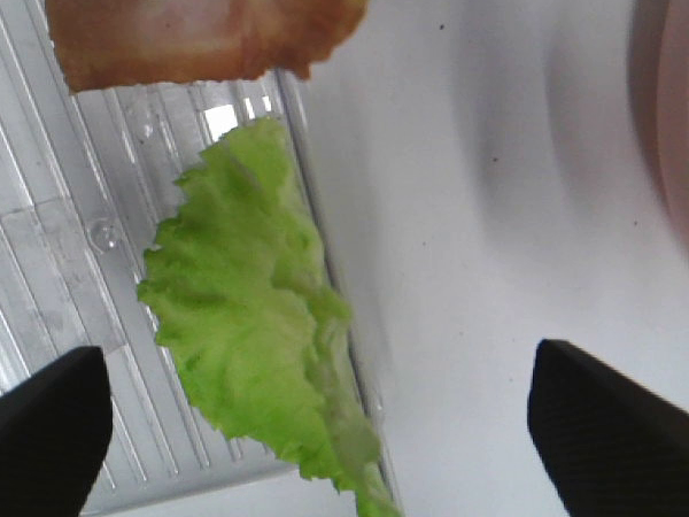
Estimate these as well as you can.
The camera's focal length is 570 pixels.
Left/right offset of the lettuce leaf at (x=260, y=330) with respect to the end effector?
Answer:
1.7 cm to the left
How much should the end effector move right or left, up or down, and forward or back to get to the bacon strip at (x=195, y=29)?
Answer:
3.0 cm to the left, 7.0 cm up, 5.0 cm forward
